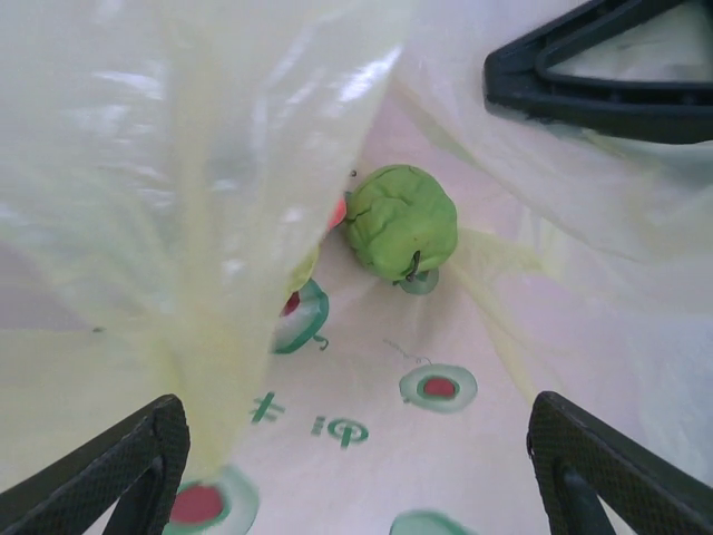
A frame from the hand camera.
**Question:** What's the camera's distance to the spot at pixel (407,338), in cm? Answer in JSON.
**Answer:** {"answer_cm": 29.5}

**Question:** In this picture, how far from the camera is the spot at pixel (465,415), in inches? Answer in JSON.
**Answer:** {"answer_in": 11.5}

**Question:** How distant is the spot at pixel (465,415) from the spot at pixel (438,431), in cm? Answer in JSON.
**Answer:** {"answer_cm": 2.6}

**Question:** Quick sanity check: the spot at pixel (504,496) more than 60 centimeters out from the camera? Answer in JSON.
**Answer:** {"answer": false}

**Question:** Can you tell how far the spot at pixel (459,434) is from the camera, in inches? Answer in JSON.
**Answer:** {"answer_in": 11.2}

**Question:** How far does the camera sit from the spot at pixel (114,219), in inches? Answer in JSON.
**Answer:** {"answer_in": 9.2}

